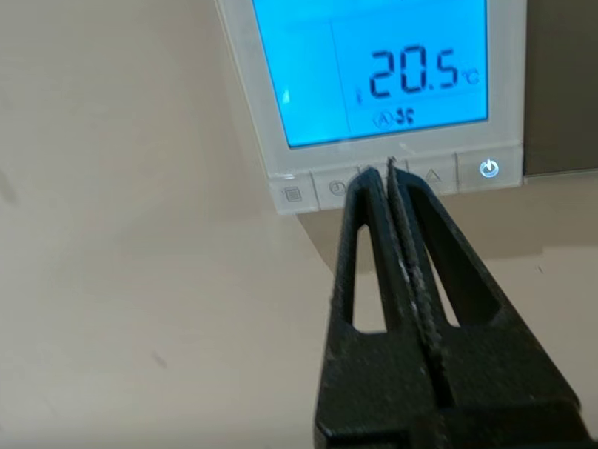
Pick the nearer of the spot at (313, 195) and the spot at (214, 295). the spot at (313, 195)
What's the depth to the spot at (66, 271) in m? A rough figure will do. approximately 0.22 meters
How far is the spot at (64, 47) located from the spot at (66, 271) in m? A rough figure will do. approximately 0.10 meters
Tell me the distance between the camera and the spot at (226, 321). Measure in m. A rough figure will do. approximately 0.22 meters
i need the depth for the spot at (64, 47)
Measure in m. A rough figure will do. approximately 0.16 meters
